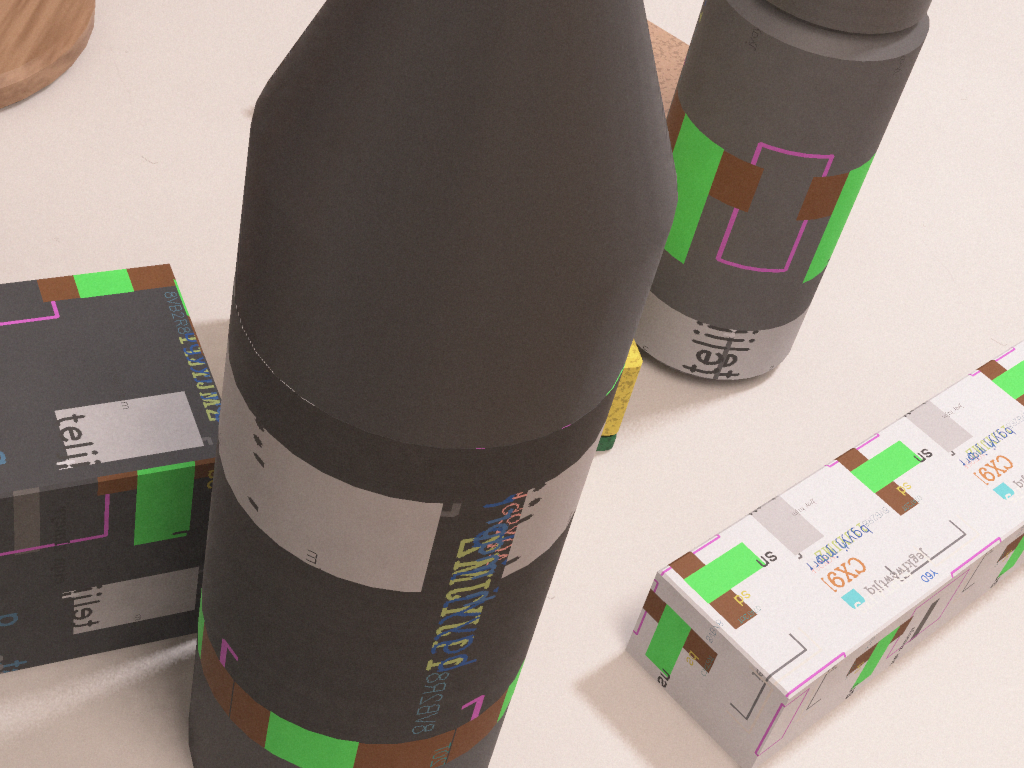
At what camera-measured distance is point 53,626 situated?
41.5 centimetres

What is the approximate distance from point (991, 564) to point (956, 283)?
0.502 ft

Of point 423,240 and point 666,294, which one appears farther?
point 666,294

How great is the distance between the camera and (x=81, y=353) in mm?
407

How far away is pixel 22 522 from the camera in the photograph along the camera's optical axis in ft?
1.25

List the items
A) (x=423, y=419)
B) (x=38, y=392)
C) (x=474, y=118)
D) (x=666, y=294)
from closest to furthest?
(x=474, y=118)
(x=423, y=419)
(x=38, y=392)
(x=666, y=294)

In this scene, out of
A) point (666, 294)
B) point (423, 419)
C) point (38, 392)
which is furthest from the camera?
point (666, 294)

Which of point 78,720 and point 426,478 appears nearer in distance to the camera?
point 426,478

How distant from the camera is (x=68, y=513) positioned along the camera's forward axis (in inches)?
15.21

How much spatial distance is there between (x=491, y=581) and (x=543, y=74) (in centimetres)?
11.3

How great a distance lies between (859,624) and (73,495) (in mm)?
200

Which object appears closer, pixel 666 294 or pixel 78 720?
pixel 78 720

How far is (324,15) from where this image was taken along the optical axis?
0.28m

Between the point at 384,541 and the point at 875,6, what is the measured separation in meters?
0.22

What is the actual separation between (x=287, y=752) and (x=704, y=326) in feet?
0.69

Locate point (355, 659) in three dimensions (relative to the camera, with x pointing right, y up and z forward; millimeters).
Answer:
(-32, -56, 343)

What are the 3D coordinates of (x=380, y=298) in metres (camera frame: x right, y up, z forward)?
(-0.021, 0.014, 0.275)

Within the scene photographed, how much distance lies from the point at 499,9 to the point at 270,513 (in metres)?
0.12

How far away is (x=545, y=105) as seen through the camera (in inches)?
10.33

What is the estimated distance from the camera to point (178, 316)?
16.63 inches

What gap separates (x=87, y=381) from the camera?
402 mm

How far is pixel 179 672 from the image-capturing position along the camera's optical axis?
16.99 inches

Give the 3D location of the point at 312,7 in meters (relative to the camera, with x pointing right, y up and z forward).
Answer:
(-0.076, 0.143, 0.648)
